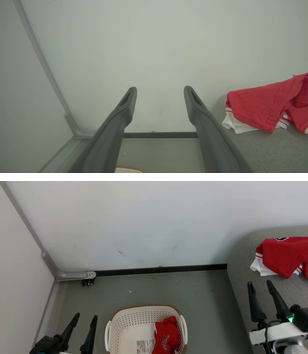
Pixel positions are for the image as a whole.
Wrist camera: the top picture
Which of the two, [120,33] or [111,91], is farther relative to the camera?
[111,91]

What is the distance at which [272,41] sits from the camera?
0.437 m

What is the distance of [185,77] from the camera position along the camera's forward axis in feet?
1.853

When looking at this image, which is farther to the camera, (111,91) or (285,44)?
(111,91)

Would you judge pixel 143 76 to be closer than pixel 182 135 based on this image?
Yes

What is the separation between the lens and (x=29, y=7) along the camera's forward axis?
0.543m

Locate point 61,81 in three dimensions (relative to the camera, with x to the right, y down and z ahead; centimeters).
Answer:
(-55.6, -1.7, 69.7)

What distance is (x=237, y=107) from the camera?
0.315m

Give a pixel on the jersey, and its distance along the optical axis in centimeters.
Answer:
(261, 110), 26.5 centimeters

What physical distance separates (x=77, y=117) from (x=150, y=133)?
0.502m

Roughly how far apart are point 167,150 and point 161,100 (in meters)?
0.293

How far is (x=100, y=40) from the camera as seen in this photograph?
0.560 meters

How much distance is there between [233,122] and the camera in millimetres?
332

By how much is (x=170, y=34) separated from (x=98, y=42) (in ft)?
1.114

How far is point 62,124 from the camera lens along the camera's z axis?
2.363ft

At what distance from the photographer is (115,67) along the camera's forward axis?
0.606 meters

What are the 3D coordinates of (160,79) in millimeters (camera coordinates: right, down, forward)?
(32, -24, 591)

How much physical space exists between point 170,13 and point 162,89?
33.7 cm
